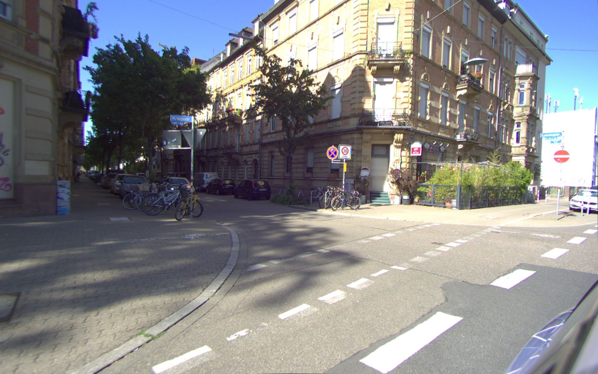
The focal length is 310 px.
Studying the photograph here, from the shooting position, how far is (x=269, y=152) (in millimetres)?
28171

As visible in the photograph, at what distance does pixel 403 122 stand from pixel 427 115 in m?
3.15

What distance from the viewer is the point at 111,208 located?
1288 cm

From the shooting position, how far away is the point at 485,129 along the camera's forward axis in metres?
25.8

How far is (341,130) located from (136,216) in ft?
44.2

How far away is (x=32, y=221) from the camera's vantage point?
812 cm

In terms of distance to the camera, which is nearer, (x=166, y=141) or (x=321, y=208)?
(x=166, y=141)

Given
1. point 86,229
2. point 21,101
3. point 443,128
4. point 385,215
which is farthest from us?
point 443,128

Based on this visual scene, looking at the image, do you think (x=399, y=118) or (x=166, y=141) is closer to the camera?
(x=166, y=141)

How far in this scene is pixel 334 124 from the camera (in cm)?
2068

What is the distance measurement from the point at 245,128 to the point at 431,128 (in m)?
18.7

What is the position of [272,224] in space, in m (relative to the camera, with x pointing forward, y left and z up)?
(10.04, 0.73, -1.29)

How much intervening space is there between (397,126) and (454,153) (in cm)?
743

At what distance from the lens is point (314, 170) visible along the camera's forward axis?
22515 millimetres

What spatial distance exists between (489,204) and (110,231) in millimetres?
19477

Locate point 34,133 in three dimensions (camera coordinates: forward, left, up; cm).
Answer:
(911, 768, 142)

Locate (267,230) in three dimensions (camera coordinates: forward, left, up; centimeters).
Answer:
(903, 82, -131)

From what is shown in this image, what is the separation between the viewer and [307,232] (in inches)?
343

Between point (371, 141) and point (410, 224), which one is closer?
point (410, 224)

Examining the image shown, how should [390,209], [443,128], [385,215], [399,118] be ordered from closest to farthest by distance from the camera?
1. [385,215]
2. [390,209]
3. [399,118]
4. [443,128]

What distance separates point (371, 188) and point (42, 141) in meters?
15.8

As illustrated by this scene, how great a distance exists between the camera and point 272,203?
1898cm

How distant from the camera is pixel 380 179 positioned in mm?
19618
